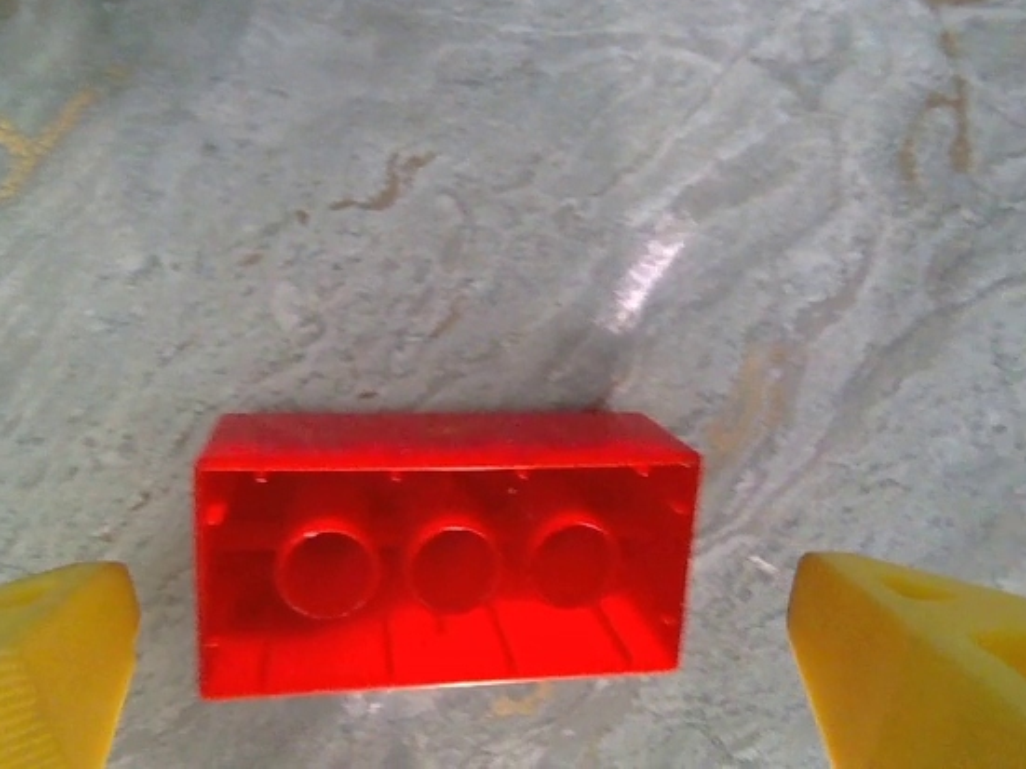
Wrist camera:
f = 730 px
**Is the red lego's width bigger than 2cm? (Y/N)**
Y.

**Check the length of the red lego. Answer in cm.**
6.5

**How far away does the red lego sit from the point where this was shot? Answer in cm.**
9.5

